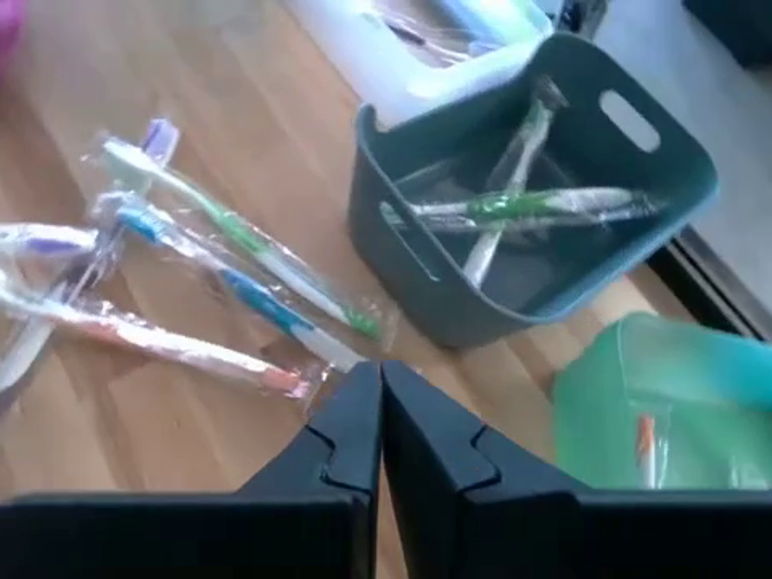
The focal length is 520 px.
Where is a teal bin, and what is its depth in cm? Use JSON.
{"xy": [435, 155], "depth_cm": 34.9}
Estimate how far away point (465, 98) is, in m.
0.33
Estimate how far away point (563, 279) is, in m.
0.33
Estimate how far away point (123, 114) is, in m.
0.32
